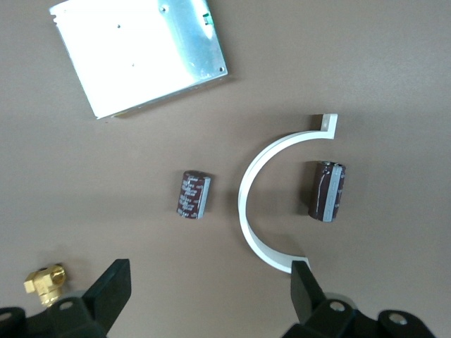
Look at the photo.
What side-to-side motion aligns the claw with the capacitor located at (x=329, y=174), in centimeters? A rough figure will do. 12 cm to the right.
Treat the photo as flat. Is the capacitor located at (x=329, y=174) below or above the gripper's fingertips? Above.
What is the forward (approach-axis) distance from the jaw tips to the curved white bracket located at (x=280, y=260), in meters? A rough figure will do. 0.15 m.
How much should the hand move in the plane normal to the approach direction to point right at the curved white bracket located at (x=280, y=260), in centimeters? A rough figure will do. 7 cm to the right / 5 cm down.
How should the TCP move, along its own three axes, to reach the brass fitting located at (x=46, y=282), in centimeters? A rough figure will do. 20 cm to the left / 8 cm down / 15 cm forward.
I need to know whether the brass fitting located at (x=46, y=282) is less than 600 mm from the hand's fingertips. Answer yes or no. Yes.
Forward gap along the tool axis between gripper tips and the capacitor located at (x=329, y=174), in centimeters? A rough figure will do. 12 cm.
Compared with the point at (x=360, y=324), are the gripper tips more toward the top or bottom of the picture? Top.
